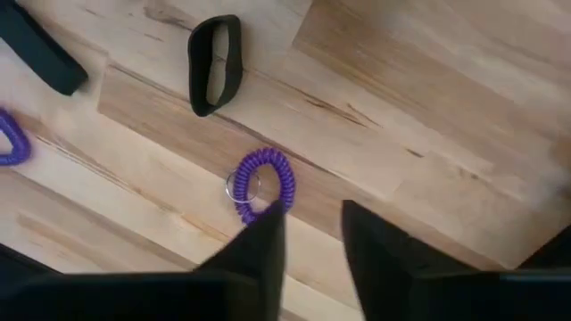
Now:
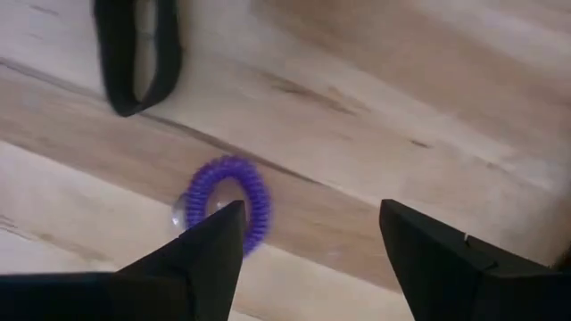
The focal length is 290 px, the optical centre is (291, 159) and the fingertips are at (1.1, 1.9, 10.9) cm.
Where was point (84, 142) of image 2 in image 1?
[170, 128]
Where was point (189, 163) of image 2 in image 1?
[240, 149]
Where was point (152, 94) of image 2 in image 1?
[219, 100]
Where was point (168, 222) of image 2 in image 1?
[221, 191]
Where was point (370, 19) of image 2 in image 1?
[384, 57]
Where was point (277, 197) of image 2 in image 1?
[301, 180]
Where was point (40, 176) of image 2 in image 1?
[138, 148]
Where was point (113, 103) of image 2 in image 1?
[193, 106]
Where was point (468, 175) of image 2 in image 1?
[453, 181]
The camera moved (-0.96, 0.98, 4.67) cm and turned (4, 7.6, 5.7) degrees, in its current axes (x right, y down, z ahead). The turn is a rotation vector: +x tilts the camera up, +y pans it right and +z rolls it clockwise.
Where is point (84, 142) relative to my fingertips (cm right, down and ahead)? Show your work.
In image 1: (170, 128)
Lens distortion: small
With the camera's turn undone = (170, 128) rotated by (-4, -7.6, -5.7) degrees = (121, 162)
Disparity in x = 121 - 84 = 37 px
Pixels from centre = 121 - 291 = -170 px
Depth = (focal length * move right - pixels from centre * move ahead) / disparity = (290 * (-0.96) - (-170) * 4.67) / 37 = (-278.4 - (-793.9)) / 37 = 515.5 / 37 = 13.9 cm
Right of the camera: about -10.1 cm
Down from the camera: about -0.9 cm
Offset = (right, down, depth) - fingertips = (-10.1, -0.9, 13.9) - (1.1, 1.9, 10.9) = (-11.2, -2.8, 3.0) cm
Between the fingers? no
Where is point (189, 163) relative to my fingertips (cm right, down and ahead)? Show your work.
In image 1: (240, 149)
Lens distortion: small
With the camera's turn undone = (240, 149) rotated by (-4, -7.6, -5.7) degrees = (199, 177)
Disparity in y = 177 - 163 = 14 px
Pixels from centre = 177 - 159 = 18 px
Depth = (focal length * move down - pixels from centre * move ahead) / disparity = (290 * 0.98 - 18 * 4.67) / 14 = (284.2 - 84.06) / 14 = 200.14 / 14 = 14.3 cm
Right of the camera = (x - centre x) * depth / focal length = (189 - 291) * 14.3 / 290 = -5.0 cm
Down from the camera = (y - centre y) * depth / focal length = (163 - 159) * 14.3 / 290 = 0.2 cm
Offset = (right, down, depth) - fingertips = (-5.0, 0.2, 14.3) - (1.1, 1.9, 10.9) = (-6.1, -1.7, 3.4) cm
Between the fingers? no
